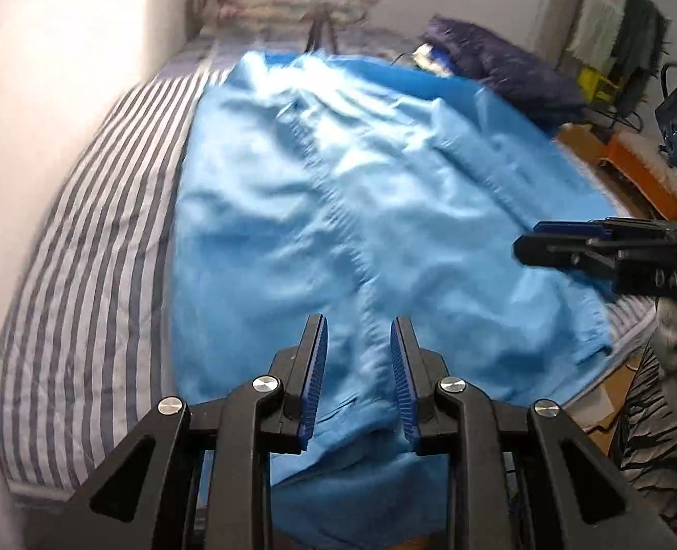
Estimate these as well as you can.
* **measured depth of the spot at <278, 209>:** 11.4 inches
* **the blue garment near <356, 207>/the spot at <158, 350> farther from lens:** the blue garment near <356, 207>
* **the spot at <480, 166> depth value:** 14.6 inches
* **the spot at <146, 394> distance to camera:** 7.1 inches
* **lens-to-spot at <399, 497> distance:** 6.0 inches
* **the spot at <158, 350> → the blue garment near <356, 207> length:** 8.6 inches
